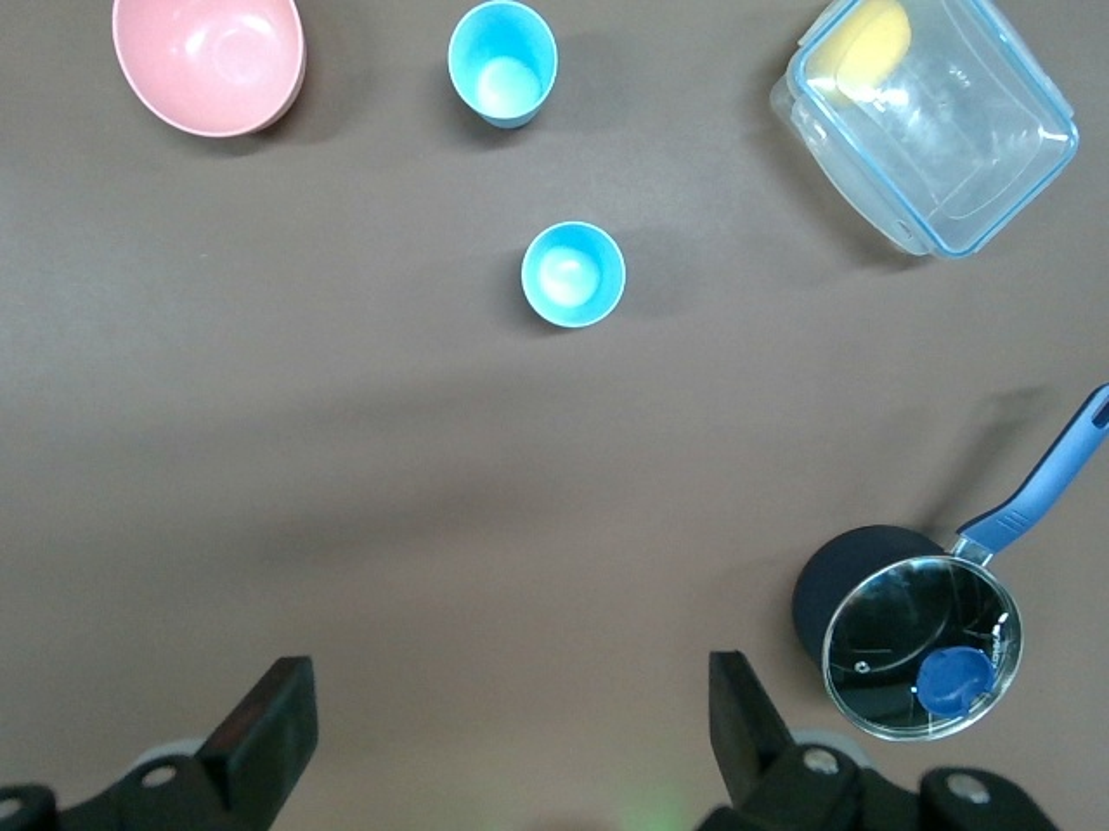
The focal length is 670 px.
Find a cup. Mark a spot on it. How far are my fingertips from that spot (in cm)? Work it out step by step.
Where the fingertips would meet: at (514, 662), depth ≈ 16.4 cm
Cup: at (503, 52), depth ≈ 53.0 cm
Forward = object depth - fingertip depth = 53.0 - 16.4 = 36.6 cm
Right of the fingertips ≈ -3.3 cm
Down from the fingertips ≈ -35.1 cm
Total distance = √(forward² + right² + down²) = √(36.6² + (-3.3)² + (-35.1)²) = 50.8 cm
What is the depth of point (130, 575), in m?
0.621
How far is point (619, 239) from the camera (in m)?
0.571
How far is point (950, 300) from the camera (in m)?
0.585
